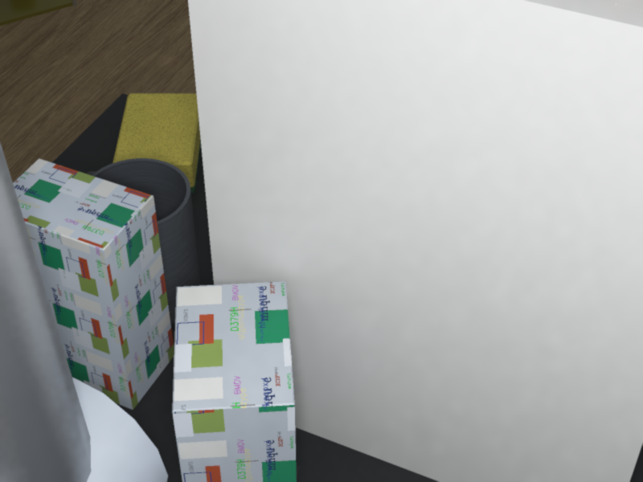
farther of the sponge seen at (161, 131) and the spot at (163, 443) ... sponge seen at (161, 131)
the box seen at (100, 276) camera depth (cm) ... 72.6
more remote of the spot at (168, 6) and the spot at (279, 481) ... spot at (168, 6)
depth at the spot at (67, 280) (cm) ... 74.7
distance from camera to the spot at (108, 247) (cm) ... 71.1
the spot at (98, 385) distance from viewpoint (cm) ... 81.8
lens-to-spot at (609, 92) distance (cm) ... 51.5
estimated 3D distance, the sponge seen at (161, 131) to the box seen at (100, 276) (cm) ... 31.7
